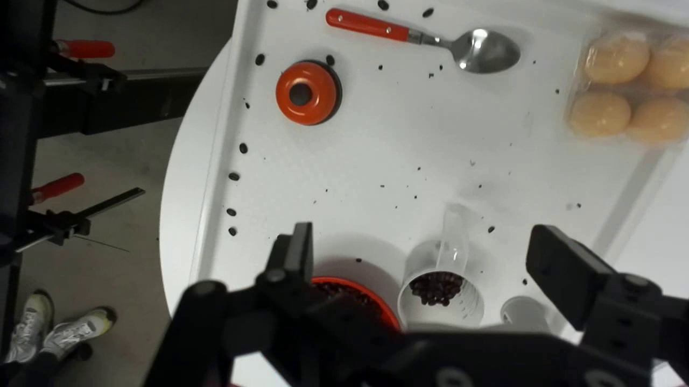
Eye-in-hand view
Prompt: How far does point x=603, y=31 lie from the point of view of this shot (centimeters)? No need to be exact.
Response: Approximately 37cm.

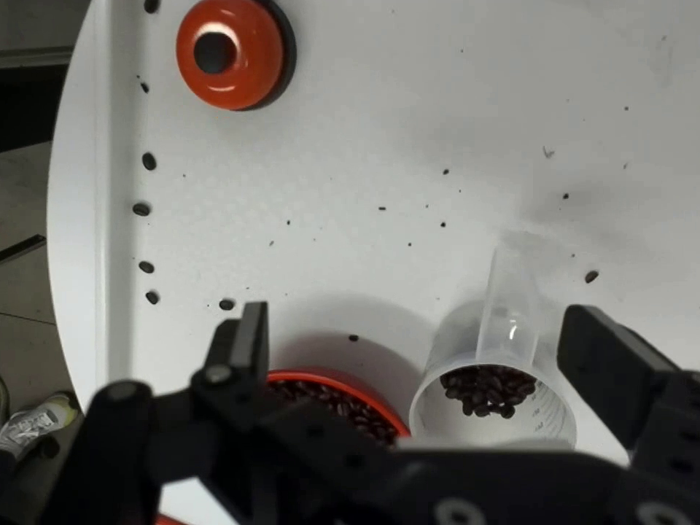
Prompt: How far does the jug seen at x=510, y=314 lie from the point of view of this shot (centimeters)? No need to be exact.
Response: Approximately 30cm.

